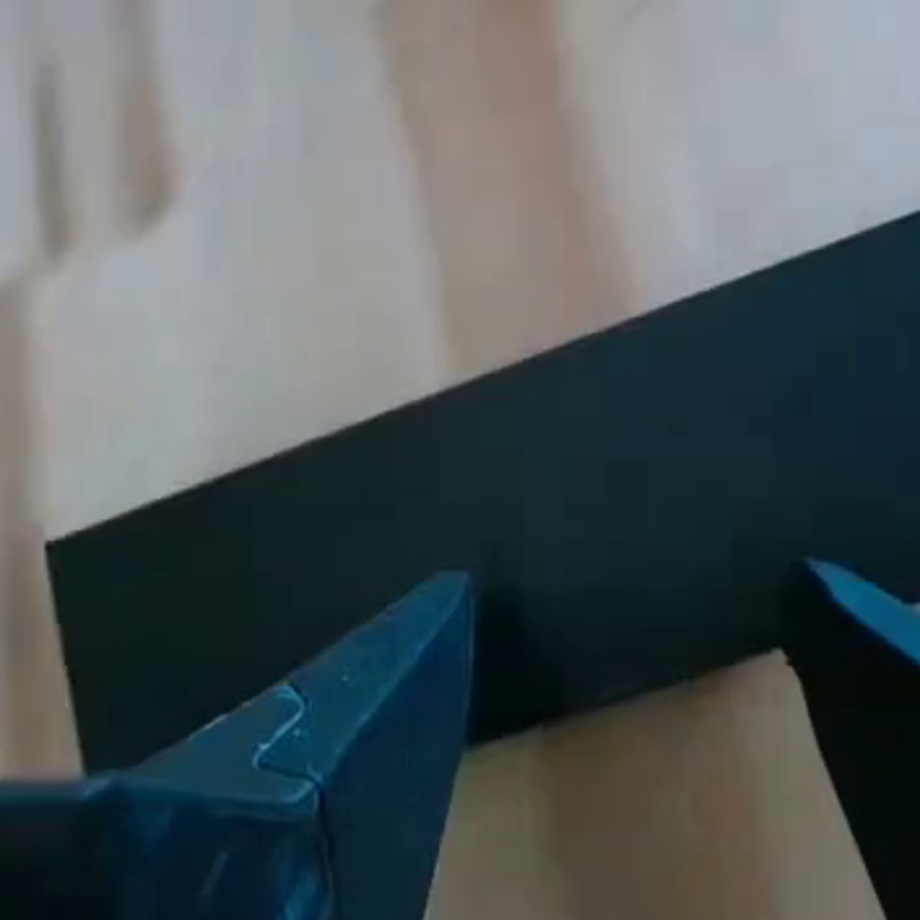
- camera depth of the flat black rail seen at (773, 443): 115 mm
- L/R offset to the flat black rail seen at (773, 443): right by 18 mm
